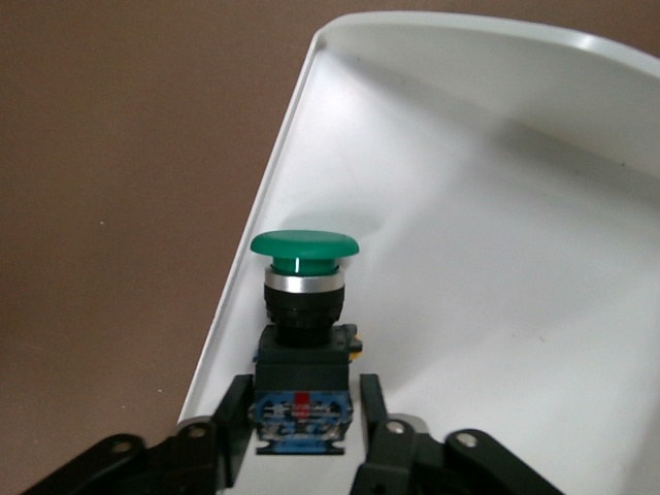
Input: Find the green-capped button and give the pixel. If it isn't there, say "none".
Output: (x=303, y=246)
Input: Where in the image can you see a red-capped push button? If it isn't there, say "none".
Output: none
